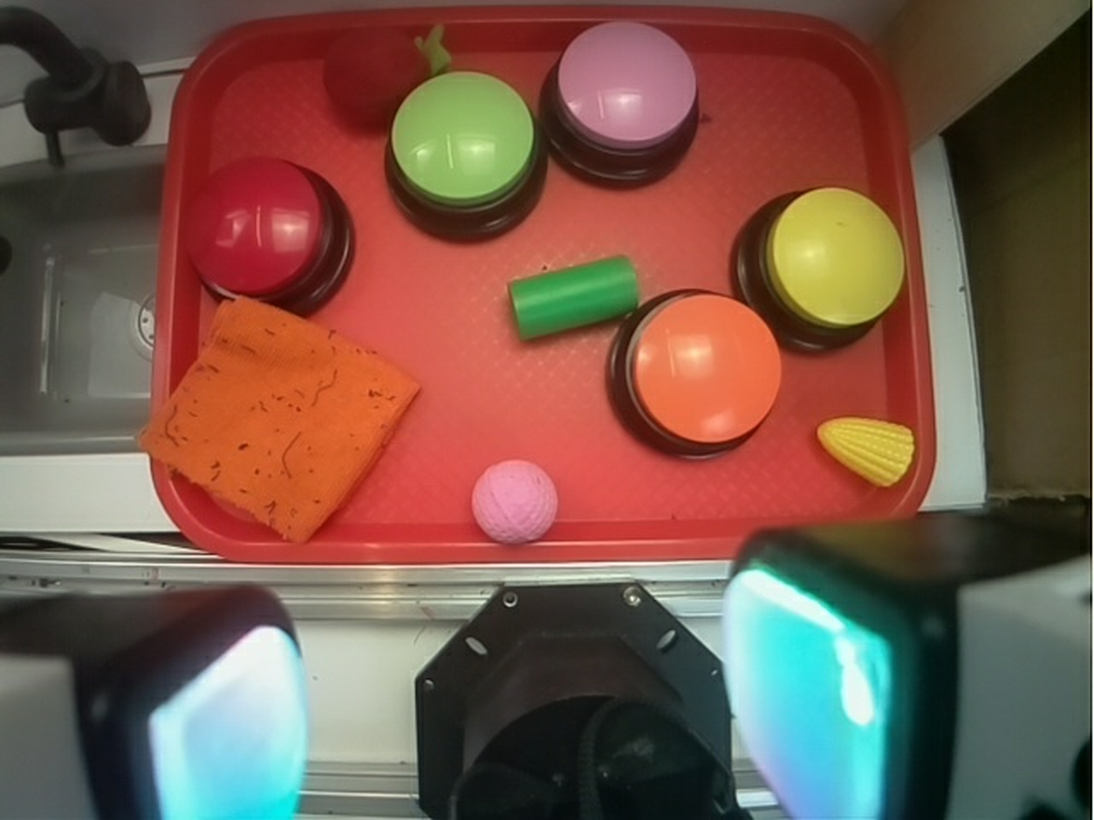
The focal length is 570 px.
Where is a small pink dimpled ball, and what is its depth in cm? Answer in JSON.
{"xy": [515, 499], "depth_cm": 25.2}
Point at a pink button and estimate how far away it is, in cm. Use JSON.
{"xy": [624, 86], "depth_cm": 27.0}
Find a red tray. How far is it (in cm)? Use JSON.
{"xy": [734, 171], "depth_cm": 29.9}
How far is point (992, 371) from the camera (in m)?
0.293
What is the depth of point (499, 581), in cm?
27.4
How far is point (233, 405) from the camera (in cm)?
26.8
